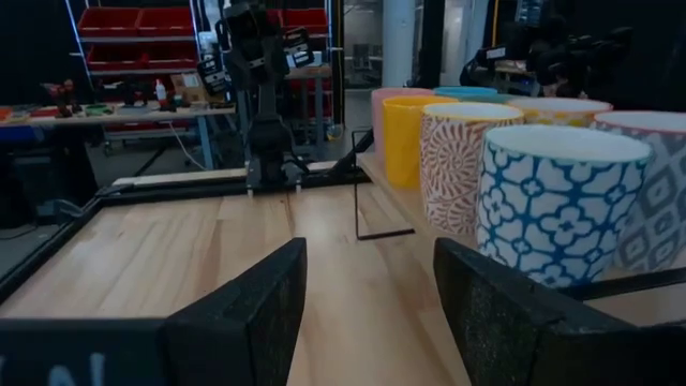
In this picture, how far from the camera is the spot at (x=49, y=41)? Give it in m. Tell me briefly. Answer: That's 3.85m.
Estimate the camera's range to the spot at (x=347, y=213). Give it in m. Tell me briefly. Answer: 0.69m.
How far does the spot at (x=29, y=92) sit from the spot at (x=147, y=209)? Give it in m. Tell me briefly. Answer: Estimated: 4.49m.
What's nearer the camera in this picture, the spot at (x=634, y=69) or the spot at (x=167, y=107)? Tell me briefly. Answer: The spot at (x=634, y=69) is closer.
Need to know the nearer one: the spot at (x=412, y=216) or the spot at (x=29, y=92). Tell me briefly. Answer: The nearer one is the spot at (x=412, y=216).
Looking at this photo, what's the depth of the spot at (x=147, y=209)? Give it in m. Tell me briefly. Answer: 0.72m from the camera.
